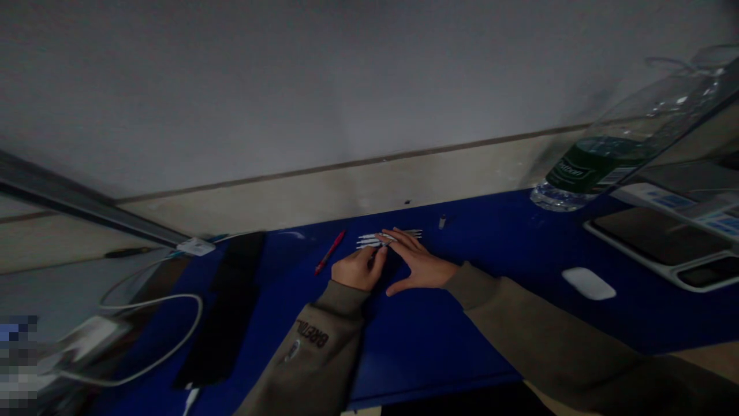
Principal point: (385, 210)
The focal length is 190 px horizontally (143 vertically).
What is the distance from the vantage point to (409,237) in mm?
367

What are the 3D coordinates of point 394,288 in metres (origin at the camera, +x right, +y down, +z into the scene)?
(0.015, 0.168, 0.305)

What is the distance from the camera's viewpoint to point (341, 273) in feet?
0.999

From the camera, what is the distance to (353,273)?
0.294 metres

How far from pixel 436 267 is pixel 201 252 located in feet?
1.826

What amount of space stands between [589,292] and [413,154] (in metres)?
0.409

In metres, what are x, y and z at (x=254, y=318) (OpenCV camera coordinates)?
(-0.232, 0.254, 0.334)

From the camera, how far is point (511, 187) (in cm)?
50.4

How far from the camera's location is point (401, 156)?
0.360m

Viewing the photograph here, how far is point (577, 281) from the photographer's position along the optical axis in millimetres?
296

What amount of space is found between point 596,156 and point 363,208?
0.458 metres

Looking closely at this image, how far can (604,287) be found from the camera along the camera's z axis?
0.285 m

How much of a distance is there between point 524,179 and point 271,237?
2.238 feet

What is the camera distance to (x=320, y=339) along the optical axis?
0.804 ft

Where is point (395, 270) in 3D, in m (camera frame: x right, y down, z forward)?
(0.017, 0.135, 0.321)

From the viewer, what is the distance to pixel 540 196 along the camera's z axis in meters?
0.436

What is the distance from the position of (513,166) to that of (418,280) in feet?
1.333
